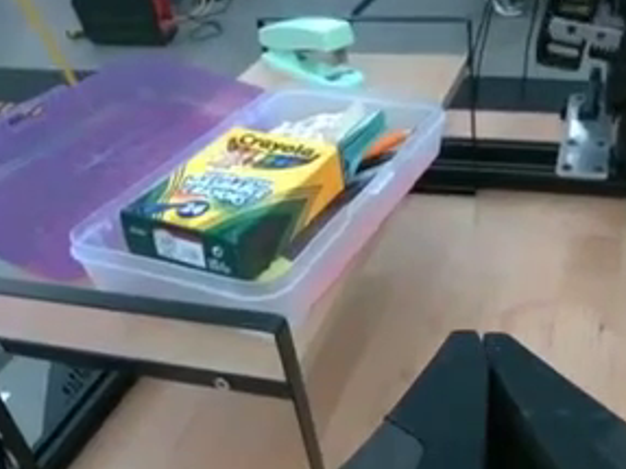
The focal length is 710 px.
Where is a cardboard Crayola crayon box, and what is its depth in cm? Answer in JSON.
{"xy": [223, 214], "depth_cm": 34.2}
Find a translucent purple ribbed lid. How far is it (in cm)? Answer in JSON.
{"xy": [5, 193], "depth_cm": 43.1}
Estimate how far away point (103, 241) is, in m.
0.373
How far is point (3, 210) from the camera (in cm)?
41.9
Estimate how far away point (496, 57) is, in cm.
319.5
